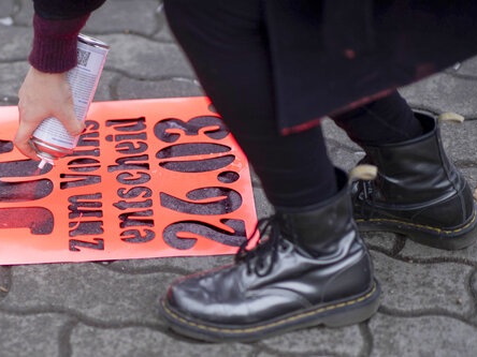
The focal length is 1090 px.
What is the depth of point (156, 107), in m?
1.812
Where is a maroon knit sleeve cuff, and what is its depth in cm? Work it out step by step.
Pixel: (55, 43)
Edges: (41, 71), (71, 18)
Apparent span = √((71 − 41)² + (71 − 18)²) = 61 px
Physical span ≈ 8.0 cm
Depth = focal length × physical span / apparent span = 1090 × 8.0 / 61 = 143.0 cm
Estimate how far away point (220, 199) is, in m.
1.621
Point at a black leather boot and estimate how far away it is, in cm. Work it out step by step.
Pixel: (283, 280)
Edges: (171, 323), (364, 246)
Apparent span = √((364 − 171)² + (323 − 246)²) = 208 px
Physical span ≈ 26.4 cm
Depth = focal length × physical span / apparent span = 1090 × 26.4 / 208 = 138.3 cm
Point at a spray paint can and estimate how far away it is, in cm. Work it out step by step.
Pixel: (83, 97)
Edges: (42, 167), (100, 41)
Apparent span = √((100 − 42)² + (167 − 41)²) = 139 px
Physical span ≈ 19.5 cm
Depth = focal length × physical span / apparent span = 1090 × 19.5 / 139 = 152.9 cm
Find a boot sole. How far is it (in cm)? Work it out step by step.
Pixel: (278, 324)
Edges: (175, 330), (377, 309)
Apparent span = √((377 − 175)² + (330 − 309)²) = 203 px
Physical span ≈ 25.9 cm
Depth = focal length × physical span / apparent span = 1090 × 25.9 / 203 = 139.1 cm
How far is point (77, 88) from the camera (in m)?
1.513
